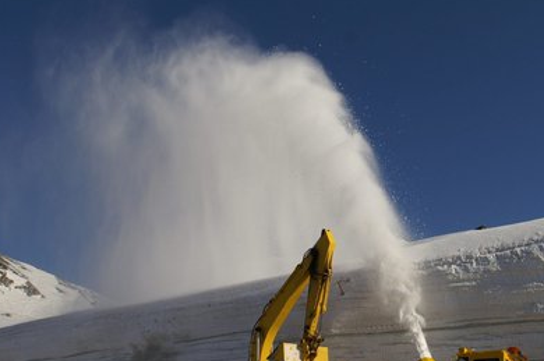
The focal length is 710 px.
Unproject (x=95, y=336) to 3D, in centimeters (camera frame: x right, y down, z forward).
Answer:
(-483, 432, 1994)

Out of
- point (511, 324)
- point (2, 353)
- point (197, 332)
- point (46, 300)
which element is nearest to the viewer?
point (511, 324)

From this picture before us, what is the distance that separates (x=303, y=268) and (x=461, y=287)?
3425 mm

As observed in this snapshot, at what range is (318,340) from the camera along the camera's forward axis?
13.4 metres

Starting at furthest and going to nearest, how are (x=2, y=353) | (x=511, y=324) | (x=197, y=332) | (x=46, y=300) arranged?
(x=46, y=300), (x=2, y=353), (x=197, y=332), (x=511, y=324)

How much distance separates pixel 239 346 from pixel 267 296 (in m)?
1.35

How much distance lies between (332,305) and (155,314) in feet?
18.7

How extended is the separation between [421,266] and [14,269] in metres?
66.3

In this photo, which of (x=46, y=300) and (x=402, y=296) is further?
(x=46, y=300)

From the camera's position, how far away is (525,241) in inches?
557

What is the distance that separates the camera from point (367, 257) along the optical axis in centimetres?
1611

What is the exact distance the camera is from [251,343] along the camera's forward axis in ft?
43.8

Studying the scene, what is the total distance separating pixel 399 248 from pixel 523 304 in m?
3.45

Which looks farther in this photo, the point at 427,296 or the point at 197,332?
the point at 197,332

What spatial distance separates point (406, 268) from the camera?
49.9 feet

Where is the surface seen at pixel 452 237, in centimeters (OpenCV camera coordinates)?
(436, 138, 1682)

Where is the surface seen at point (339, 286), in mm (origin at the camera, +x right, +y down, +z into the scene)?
(1491, 2335, 15486)

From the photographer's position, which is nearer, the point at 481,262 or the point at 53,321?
the point at 481,262

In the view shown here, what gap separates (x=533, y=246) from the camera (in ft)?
45.6

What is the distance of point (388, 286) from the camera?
15.1 metres

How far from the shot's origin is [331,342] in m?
15.5

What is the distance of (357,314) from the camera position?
15.3 meters

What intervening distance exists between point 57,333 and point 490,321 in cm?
1298
